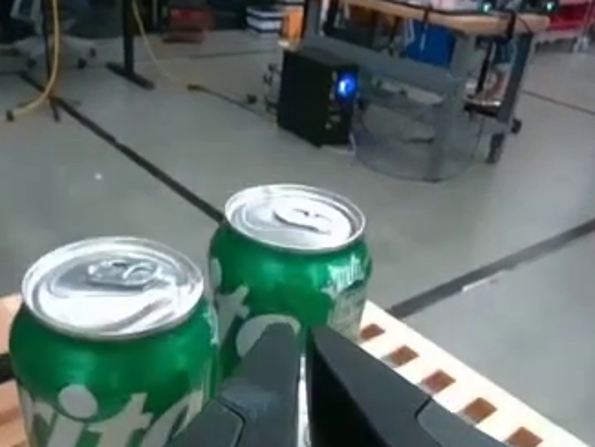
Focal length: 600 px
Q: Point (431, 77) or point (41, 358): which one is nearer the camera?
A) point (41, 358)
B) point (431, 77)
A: A) point (41, 358)
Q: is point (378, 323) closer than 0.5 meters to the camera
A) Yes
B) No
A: A) Yes
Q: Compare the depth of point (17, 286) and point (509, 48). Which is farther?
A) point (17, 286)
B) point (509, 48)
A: B) point (509, 48)
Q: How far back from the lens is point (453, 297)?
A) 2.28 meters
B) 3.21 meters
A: A) 2.28 meters
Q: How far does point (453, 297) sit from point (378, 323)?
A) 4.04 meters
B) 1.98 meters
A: B) 1.98 meters
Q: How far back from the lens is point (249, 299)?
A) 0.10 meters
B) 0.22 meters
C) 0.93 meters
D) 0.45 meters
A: B) 0.22 meters
